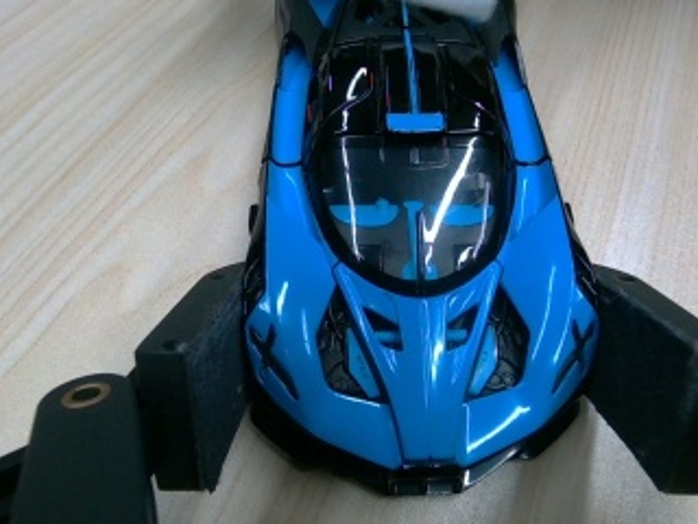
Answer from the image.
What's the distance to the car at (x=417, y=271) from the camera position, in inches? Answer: 3.1 in
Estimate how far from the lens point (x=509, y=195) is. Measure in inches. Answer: 3.4 in
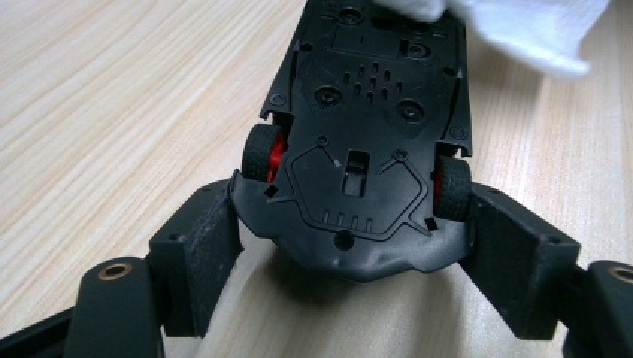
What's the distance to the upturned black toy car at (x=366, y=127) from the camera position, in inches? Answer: 3.5 in
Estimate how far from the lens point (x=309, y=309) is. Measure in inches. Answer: 4.2 in
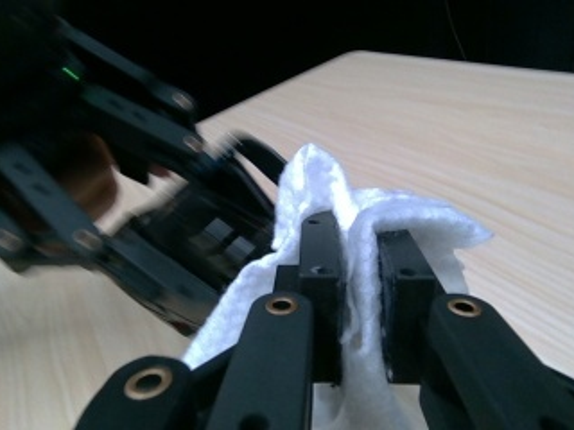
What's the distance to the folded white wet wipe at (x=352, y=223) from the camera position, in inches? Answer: 3.7 in
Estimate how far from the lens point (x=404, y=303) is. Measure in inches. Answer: 2.8 in
